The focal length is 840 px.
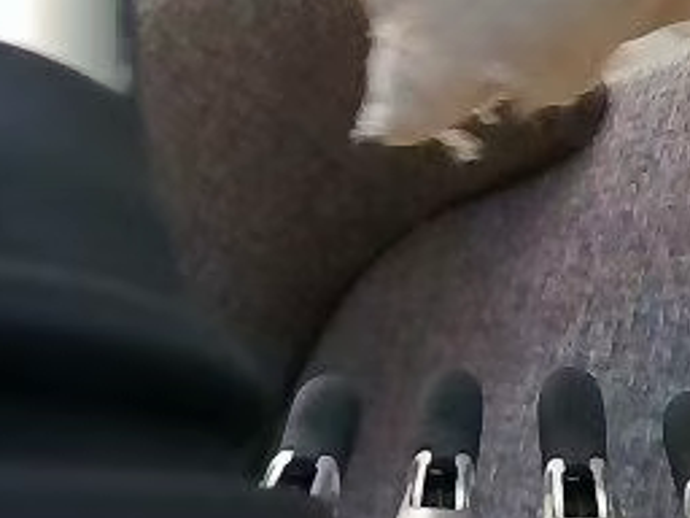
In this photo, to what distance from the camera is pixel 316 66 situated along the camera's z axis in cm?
63.0

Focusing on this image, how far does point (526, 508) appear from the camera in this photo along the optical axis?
44.4 cm

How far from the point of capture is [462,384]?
0.160m

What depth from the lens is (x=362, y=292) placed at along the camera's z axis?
77.1 centimetres

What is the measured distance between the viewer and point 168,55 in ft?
2.262

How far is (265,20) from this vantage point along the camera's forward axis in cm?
61.8

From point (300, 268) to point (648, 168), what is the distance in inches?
15.65

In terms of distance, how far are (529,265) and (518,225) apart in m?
0.047

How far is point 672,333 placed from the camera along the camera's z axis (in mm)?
414

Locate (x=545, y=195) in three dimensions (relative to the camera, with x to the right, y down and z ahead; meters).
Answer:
(0.142, -0.045, 0.575)

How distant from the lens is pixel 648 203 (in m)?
0.473

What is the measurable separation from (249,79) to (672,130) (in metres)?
0.333

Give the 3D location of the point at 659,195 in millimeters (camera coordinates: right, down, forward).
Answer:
(185, -37, 470)

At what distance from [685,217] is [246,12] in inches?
13.84

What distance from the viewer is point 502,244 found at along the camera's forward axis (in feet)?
1.946

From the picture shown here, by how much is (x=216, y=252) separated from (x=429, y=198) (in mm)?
218

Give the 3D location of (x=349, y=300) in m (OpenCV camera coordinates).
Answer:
(0.006, 0.039, 0.791)

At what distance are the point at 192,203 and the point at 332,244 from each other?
0.421 feet
